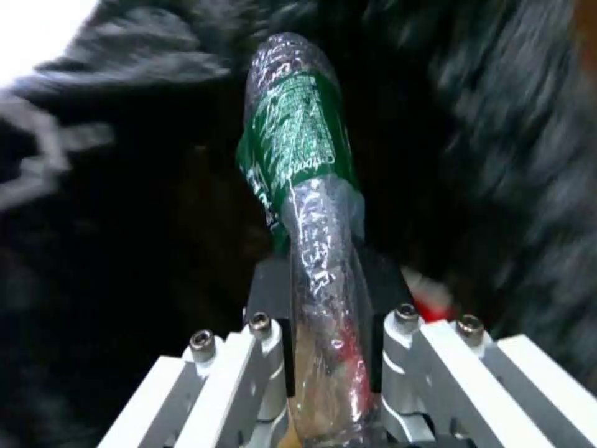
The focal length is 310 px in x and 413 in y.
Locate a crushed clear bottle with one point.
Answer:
(308, 187)

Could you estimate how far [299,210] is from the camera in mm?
127
